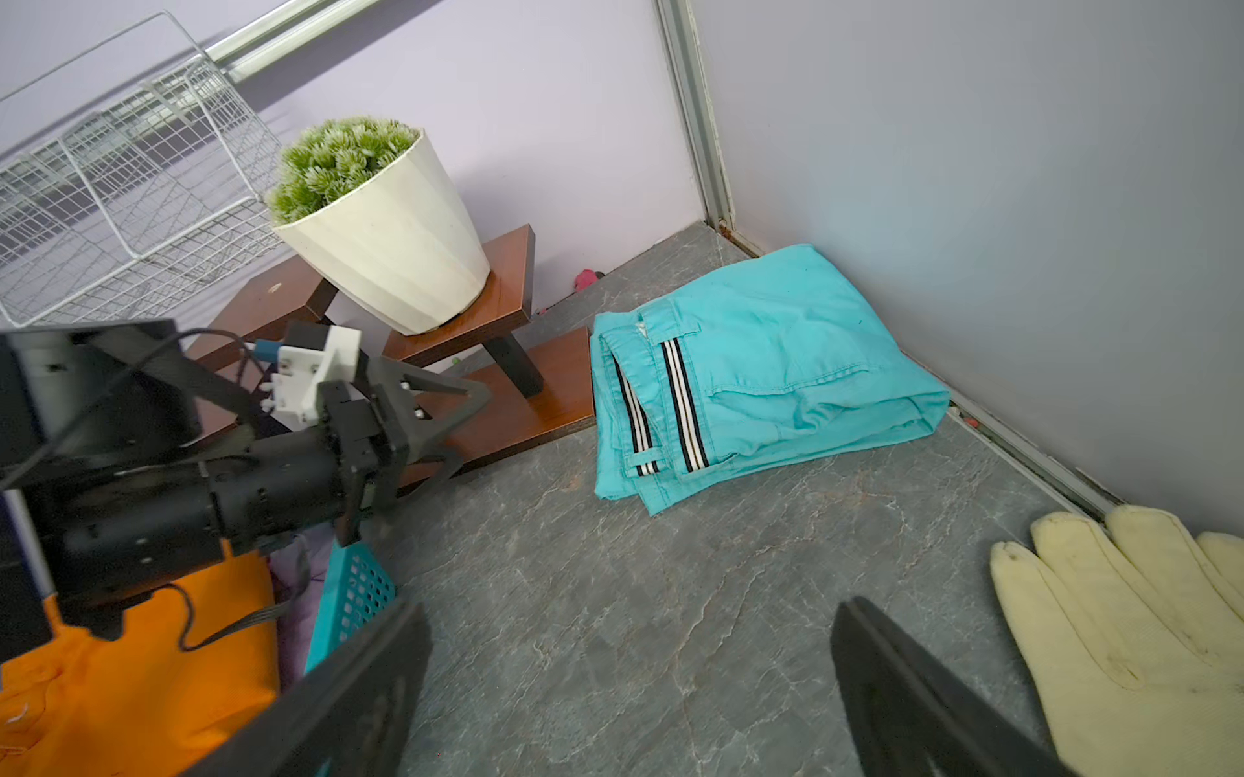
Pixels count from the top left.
Looking at the turquoise pants at (774, 362) and the wooden stand at (512, 411), the one further back is the wooden stand.
The wooden stand at (512, 411) and the turquoise pants at (774, 362) sit about 303 mm from each other.
